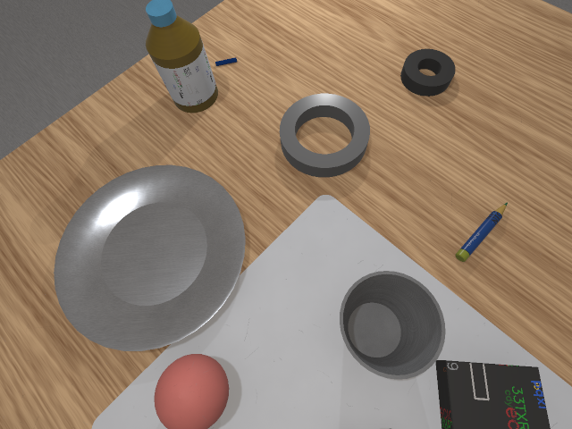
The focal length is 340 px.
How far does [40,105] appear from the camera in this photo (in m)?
1.718

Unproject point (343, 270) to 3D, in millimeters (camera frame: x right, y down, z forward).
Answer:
(66, 64, 386)

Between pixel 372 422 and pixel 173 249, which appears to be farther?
pixel 173 249

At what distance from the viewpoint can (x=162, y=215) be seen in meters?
0.421

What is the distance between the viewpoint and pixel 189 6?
1950 mm

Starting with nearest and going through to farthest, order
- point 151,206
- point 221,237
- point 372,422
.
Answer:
point 372,422, point 221,237, point 151,206

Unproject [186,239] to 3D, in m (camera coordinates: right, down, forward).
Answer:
(-0.119, 0.029, 0.407)

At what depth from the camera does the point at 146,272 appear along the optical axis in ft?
1.291

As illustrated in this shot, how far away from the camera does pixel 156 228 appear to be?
41.4cm

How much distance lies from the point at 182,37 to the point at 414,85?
0.307 metres

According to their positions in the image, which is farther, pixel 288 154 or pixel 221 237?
pixel 288 154

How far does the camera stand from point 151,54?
15.90 inches

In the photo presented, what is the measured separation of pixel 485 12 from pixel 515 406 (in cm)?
55.2

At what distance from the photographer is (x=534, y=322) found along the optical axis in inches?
13.97

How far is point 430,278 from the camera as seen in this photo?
377mm

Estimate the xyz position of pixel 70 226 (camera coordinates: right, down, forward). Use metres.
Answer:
(-0.260, 0.015, 0.409)

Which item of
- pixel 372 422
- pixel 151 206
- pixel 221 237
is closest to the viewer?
pixel 372 422

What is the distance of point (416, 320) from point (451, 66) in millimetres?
355

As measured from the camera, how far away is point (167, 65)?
1.341 ft

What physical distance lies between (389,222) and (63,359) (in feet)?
1.291

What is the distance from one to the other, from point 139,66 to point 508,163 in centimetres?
54.4

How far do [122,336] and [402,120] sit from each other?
43.2 cm

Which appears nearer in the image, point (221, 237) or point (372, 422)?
point (372, 422)
